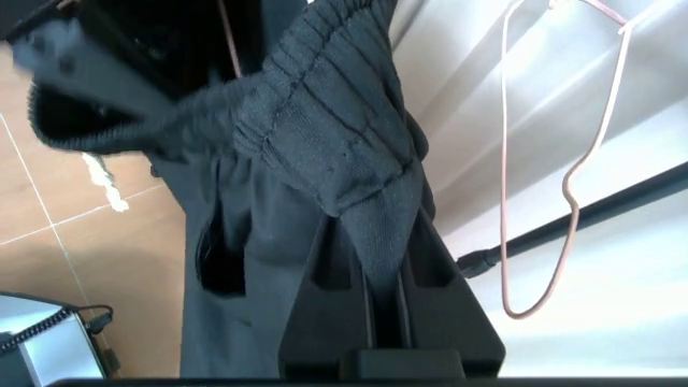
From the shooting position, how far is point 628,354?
0.691 m

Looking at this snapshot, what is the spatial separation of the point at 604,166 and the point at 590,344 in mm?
421

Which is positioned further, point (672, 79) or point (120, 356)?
point (120, 356)

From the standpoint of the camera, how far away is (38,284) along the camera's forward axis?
0.968 m

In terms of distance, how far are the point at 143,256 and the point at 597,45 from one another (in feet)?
4.037

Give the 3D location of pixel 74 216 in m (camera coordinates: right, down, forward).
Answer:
(-0.829, 0.069, 1.057)

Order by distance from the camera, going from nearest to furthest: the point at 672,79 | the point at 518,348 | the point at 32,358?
the point at 672,79, the point at 32,358, the point at 518,348

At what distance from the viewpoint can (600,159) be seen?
1.924 ft

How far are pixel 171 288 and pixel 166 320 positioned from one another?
3.73 inches

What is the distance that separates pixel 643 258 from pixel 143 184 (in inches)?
52.83

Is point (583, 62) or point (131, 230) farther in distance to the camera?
point (131, 230)

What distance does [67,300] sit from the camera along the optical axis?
98.1cm

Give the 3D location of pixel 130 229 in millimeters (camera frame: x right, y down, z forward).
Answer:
(-676, 112, 1095)

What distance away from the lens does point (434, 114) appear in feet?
2.704

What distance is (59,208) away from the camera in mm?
1052

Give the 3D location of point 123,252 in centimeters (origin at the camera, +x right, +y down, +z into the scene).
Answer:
(-68.2, 17.9, 106.6)

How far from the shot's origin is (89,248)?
3.415 ft

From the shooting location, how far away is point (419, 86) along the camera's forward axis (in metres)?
0.822

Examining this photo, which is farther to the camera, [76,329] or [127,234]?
[127,234]

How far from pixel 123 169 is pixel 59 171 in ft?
0.572

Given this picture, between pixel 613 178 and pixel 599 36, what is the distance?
0.770 feet

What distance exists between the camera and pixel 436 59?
0.755m

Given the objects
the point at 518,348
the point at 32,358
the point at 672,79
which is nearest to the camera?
the point at 672,79
